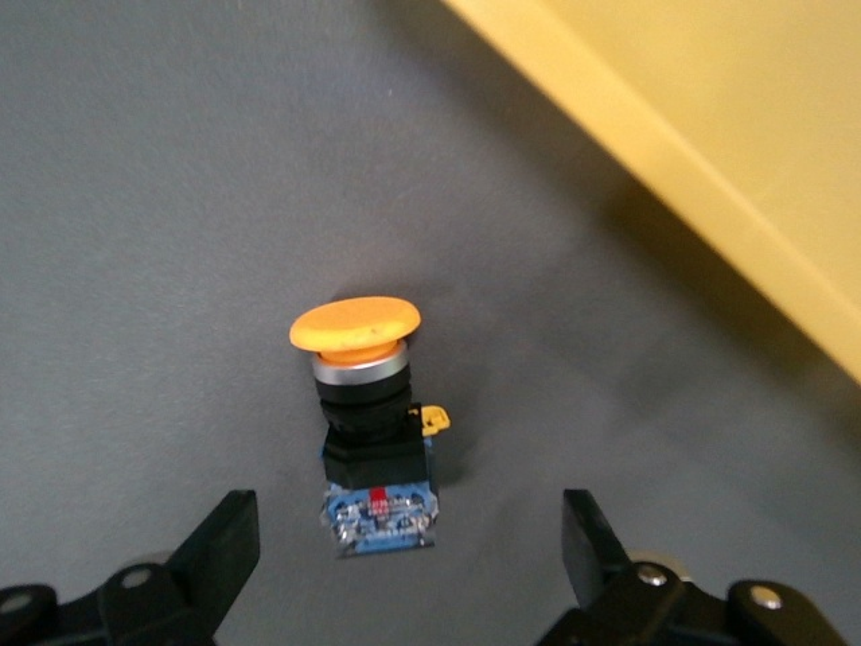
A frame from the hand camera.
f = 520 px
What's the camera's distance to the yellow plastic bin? 6.6 inches
